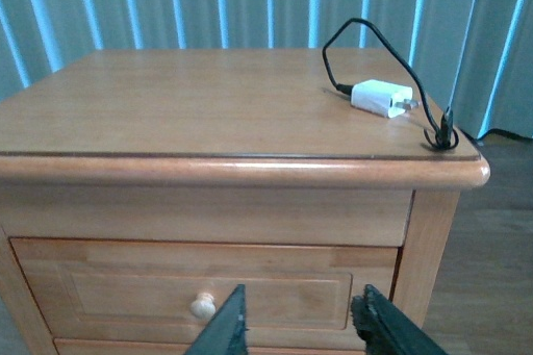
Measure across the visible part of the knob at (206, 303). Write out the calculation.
True span ≈ 2.5 cm
Edges: (197, 317), (212, 295)
Span in the image = sqrt((212 - 197)^2 + (317 - 295)^2) = 27 px
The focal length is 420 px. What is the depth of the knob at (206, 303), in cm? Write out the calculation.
Distance = focal length * true span / span in the image = 420 * 2.5 / 27 = 38.9 cm
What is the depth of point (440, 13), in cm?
127.4
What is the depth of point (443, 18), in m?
1.28
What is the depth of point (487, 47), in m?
1.32
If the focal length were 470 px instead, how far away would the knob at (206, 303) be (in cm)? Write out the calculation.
Distance = focal length * true span / span in the image = 470 * 2.5 / 27 = 43.5 cm
